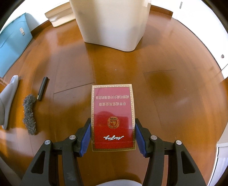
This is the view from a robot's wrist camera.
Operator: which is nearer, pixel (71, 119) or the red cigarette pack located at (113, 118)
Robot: red cigarette pack located at (113, 118)
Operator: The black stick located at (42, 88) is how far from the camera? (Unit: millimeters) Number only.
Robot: 206
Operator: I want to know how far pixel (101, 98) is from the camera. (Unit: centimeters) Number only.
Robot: 11.1
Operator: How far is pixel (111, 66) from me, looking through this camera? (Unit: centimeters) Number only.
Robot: 23.2
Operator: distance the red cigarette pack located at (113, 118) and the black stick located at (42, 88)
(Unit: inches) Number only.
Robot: 9.7
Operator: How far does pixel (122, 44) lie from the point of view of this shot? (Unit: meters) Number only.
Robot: 0.216
